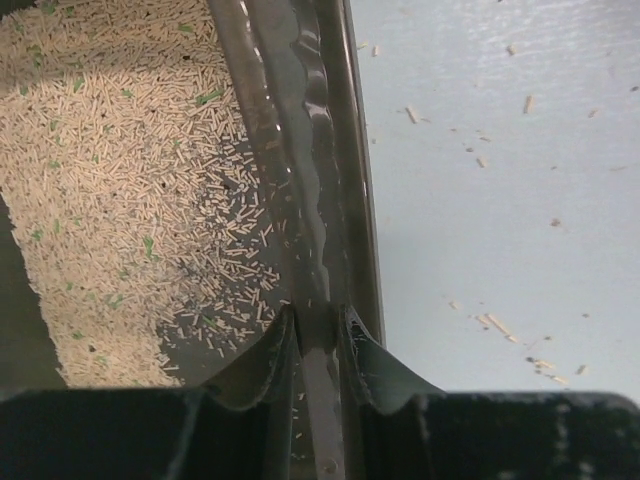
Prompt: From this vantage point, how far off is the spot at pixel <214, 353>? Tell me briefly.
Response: From the lens, the spot at pixel <214, 353> is about 10.4 in away.

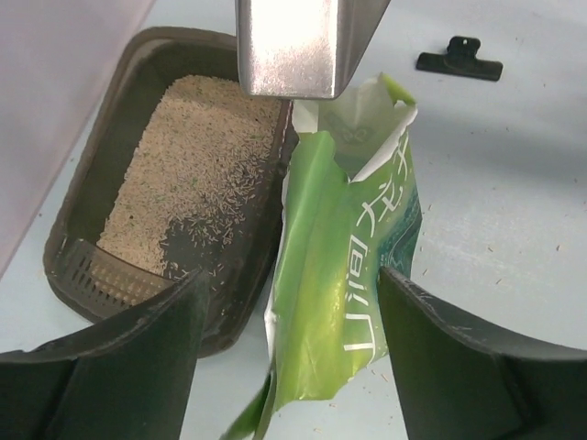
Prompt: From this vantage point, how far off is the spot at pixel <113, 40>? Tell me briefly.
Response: From the lens, the spot at pixel <113, 40> is about 20.9 in away.

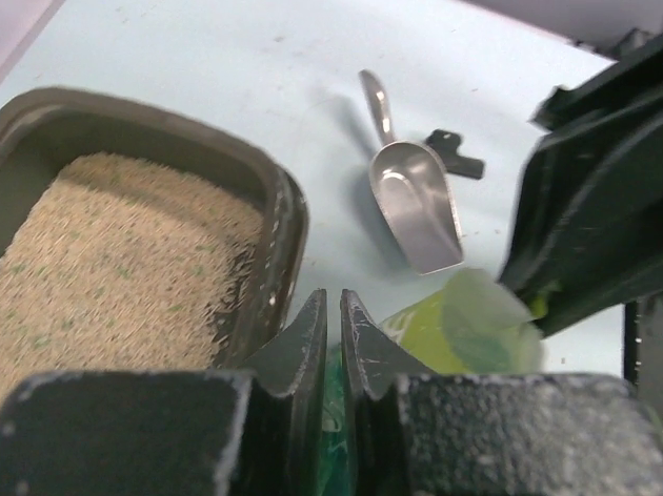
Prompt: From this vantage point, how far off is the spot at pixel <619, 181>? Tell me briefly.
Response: From the lens, the spot at pixel <619, 181> is about 5.2 in away.

